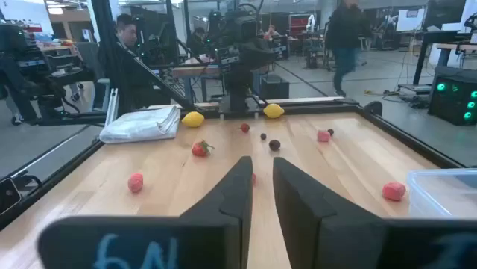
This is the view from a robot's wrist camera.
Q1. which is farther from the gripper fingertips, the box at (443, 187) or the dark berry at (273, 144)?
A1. the dark berry

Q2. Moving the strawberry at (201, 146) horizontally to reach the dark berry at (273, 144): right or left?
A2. right

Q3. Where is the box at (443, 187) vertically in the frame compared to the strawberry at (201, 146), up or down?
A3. down

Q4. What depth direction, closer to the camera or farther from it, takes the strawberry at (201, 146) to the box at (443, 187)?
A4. closer

